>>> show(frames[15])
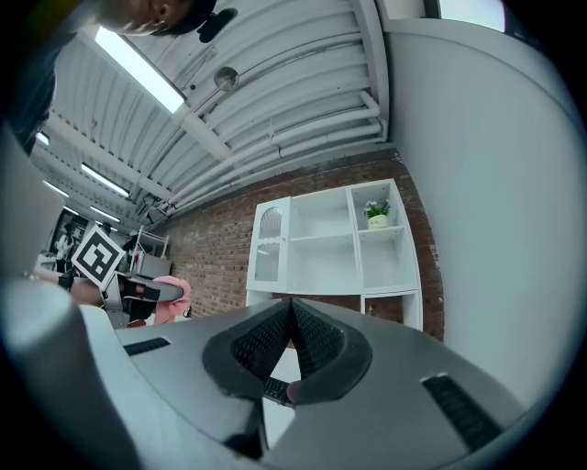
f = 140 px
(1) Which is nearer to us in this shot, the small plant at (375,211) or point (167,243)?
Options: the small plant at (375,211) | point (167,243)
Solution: the small plant at (375,211)
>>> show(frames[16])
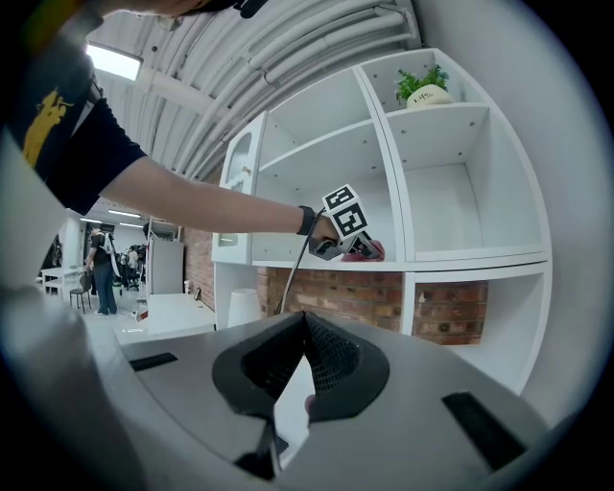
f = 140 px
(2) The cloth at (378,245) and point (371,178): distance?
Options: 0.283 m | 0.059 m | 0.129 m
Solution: 0.283 m
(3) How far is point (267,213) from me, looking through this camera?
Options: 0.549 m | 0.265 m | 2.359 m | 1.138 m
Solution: 0.265 m
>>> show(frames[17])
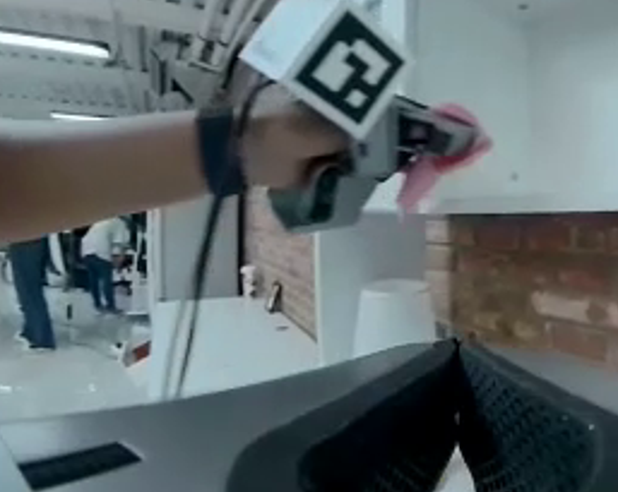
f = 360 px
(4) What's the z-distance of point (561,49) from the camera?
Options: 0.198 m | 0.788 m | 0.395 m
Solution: 0.395 m
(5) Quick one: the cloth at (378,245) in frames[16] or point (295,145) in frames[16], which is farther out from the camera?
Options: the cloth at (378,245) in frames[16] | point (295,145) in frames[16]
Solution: point (295,145) in frames[16]
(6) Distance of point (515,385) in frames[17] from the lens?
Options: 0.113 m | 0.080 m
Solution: 0.080 m
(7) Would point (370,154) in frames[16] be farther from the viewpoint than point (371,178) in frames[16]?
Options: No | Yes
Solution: No
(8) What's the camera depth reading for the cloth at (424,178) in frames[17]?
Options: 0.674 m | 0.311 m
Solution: 0.311 m
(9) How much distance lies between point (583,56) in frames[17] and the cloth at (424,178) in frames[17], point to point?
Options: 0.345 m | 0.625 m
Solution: 0.345 m
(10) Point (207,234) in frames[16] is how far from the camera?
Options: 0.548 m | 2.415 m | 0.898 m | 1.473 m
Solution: 1.473 m
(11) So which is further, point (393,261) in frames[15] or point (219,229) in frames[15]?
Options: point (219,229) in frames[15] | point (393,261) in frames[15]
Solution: point (219,229) in frames[15]
